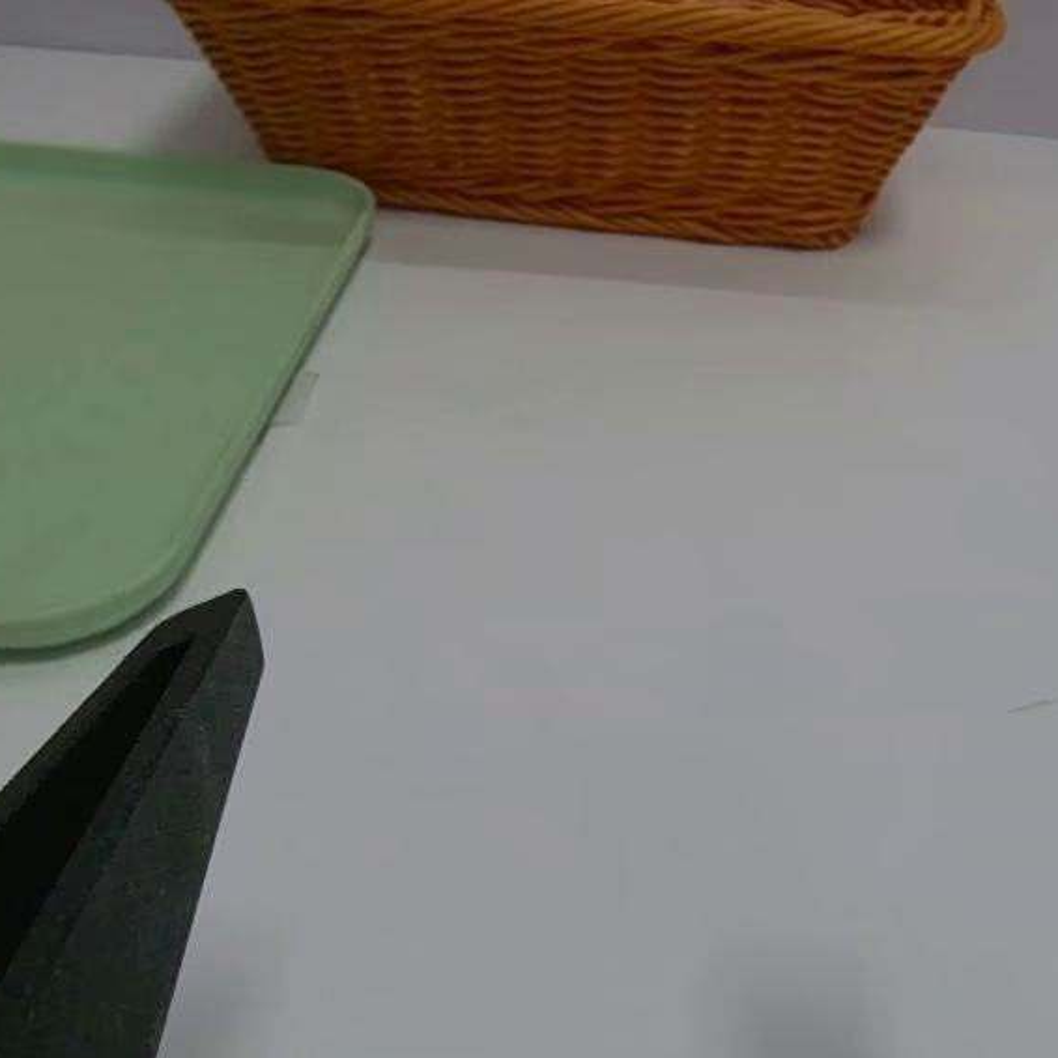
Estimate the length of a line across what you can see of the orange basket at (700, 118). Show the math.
Actual span ~ 23.8 cm
Edges: (251, 124), (920, 124)
Apparent span = 920 - 251 = 669 px
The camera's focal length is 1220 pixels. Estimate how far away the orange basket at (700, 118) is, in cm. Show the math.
Distance = focal length * actual span / apparent span = 1220 * 23.8 / 669 = 43.4 cm
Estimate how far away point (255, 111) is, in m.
0.43
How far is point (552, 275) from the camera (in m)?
0.43
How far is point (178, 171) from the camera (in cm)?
45.1
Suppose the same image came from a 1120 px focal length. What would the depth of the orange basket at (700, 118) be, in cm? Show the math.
Distance = focal length * actual span / apparent span = 1120 * 23.8 / 669 = 39.8 cm
